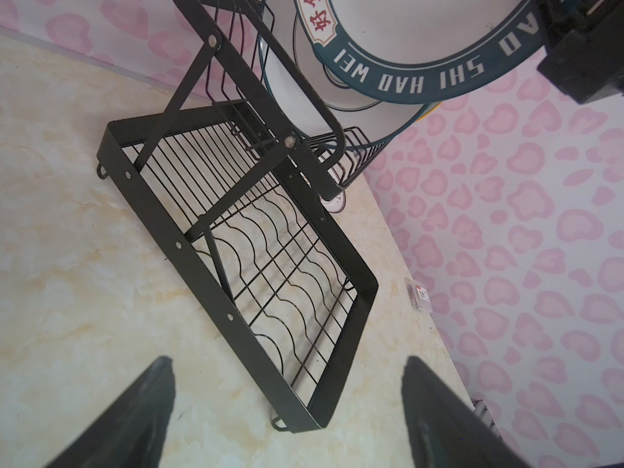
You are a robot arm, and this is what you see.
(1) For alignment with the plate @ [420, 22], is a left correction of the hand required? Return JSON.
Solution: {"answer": false}
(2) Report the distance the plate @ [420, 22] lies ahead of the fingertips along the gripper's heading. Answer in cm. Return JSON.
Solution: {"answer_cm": 20.1}
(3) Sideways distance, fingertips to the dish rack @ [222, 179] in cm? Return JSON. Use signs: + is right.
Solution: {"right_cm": -10.0}
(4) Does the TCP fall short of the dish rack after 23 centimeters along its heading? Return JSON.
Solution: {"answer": true}
